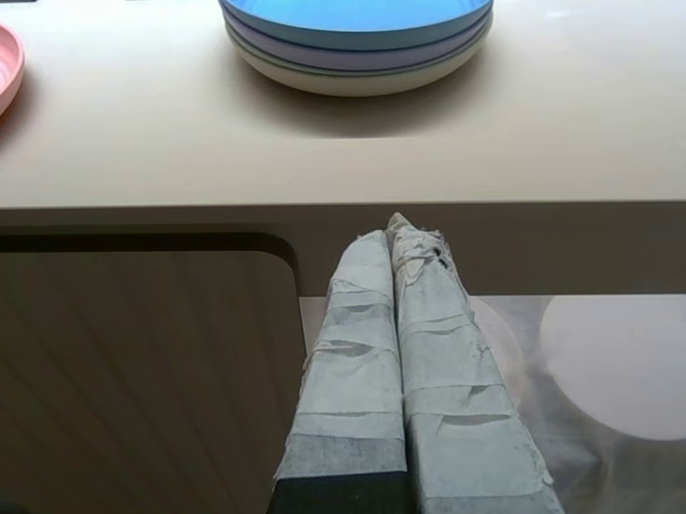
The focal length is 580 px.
I'm wondering how far the surface at 98,172 is from the surface at 457,162. Answer in cm.
21.6
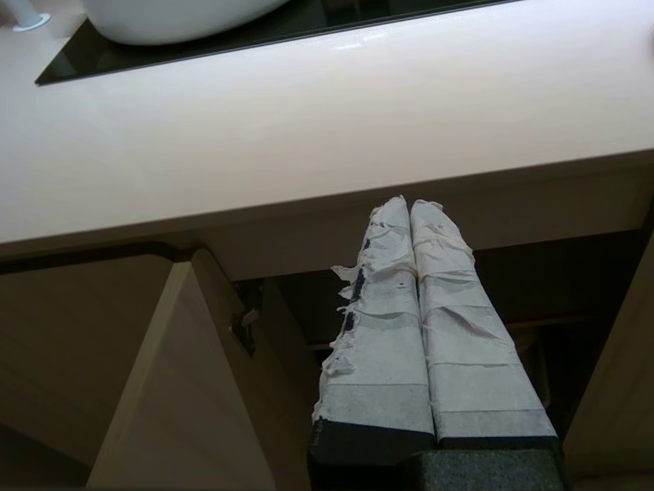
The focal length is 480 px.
I'm wondering how far the surface at 79,277 is from the surface at 91,167. Answer in cm.
10.3
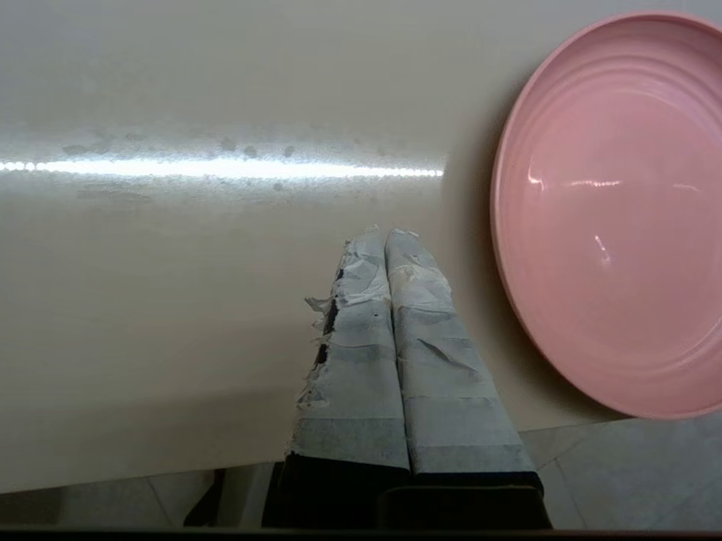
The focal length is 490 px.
I'm wondering how far the surface at 239,383 is from the surface at 237,391. Answer in cm.
0.4
